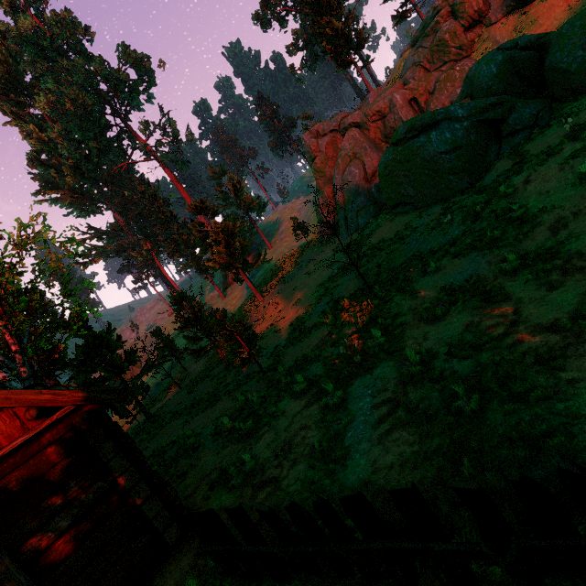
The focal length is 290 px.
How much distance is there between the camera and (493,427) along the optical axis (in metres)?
4.30

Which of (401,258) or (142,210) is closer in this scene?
(401,258)

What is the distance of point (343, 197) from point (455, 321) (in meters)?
21.7

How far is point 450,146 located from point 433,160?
1.06m

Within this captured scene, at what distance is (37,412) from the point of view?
5.52 metres

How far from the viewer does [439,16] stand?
2452 cm

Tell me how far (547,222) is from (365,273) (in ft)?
26.4

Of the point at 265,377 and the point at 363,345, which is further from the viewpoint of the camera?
the point at 265,377

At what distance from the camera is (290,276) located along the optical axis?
28.3 meters

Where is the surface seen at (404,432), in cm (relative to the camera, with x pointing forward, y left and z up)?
(527, -200, -251)

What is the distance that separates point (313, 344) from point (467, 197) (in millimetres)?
10438

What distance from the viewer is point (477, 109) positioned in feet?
52.9

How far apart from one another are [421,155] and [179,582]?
20.5 m

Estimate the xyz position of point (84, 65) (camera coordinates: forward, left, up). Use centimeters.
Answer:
(4269, 3035, 3315)

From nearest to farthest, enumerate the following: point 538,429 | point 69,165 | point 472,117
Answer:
point 538,429 → point 472,117 → point 69,165

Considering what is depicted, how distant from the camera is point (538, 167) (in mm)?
11695

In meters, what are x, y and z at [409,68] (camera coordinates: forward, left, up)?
(27.89, -11.11, 21.40)

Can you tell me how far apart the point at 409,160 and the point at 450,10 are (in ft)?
55.6

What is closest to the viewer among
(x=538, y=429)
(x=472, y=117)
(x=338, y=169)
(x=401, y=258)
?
(x=538, y=429)

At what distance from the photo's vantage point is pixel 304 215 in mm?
51344

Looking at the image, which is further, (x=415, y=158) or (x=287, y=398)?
(x=415, y=158)

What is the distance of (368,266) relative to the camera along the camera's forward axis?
16328 millimetres

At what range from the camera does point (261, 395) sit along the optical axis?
37.2 ft
